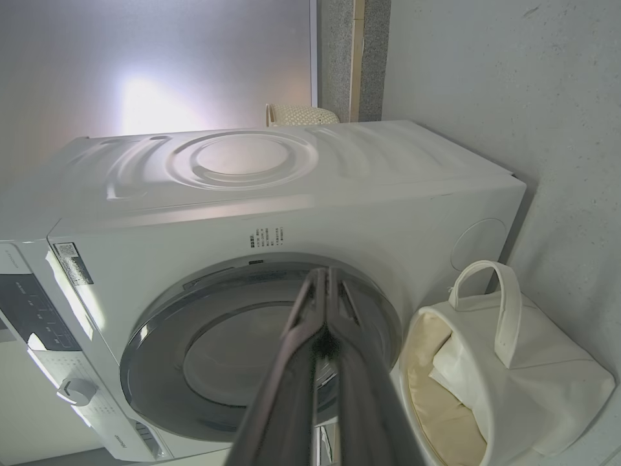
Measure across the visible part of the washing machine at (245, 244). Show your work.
Actual size ≈ 83.4 cm
Endpoints: (49, 379), (418, 126)
Apparent size = sqrt((418 - 49)^2 + (379 - 126)^2) = 447 px
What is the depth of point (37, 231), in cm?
35.1
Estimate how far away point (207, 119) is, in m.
1.11
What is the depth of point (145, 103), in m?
1.03
